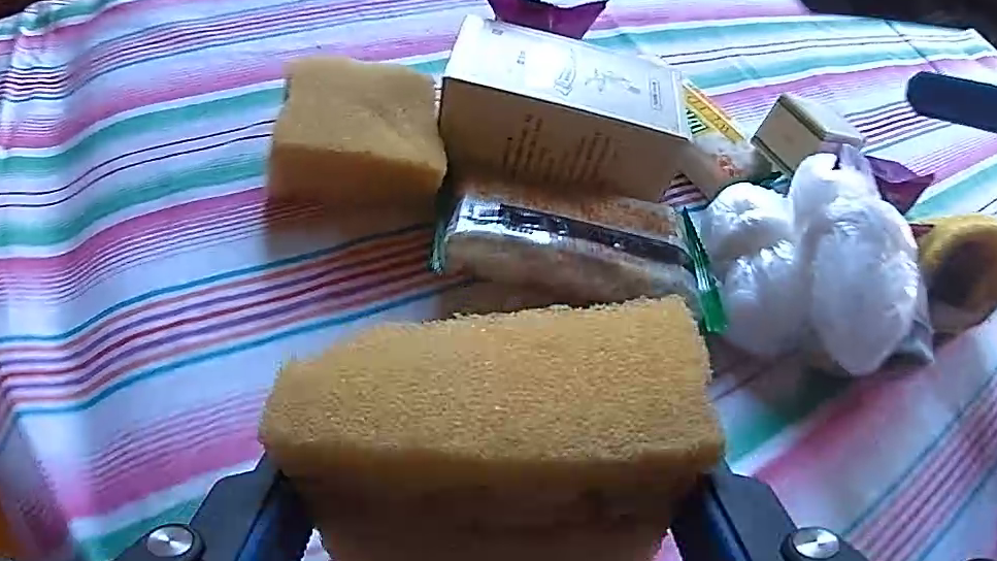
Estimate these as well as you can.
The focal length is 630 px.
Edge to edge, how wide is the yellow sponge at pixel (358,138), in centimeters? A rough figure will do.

approximately 6 centimeters

